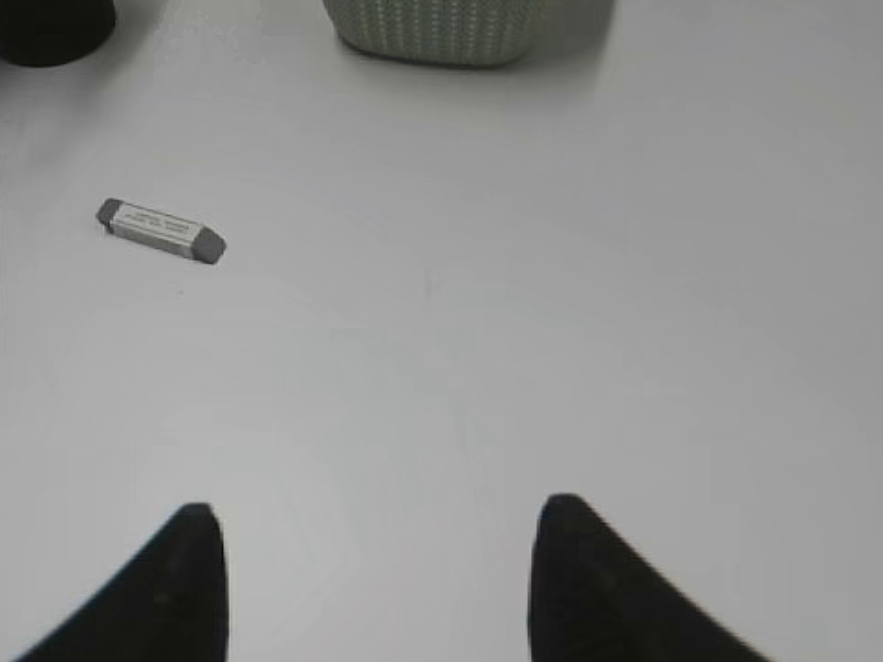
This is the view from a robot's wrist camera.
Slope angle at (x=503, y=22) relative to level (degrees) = 82
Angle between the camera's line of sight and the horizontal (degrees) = 55
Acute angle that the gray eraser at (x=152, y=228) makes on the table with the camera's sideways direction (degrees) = 18
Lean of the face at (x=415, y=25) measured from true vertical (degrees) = 8
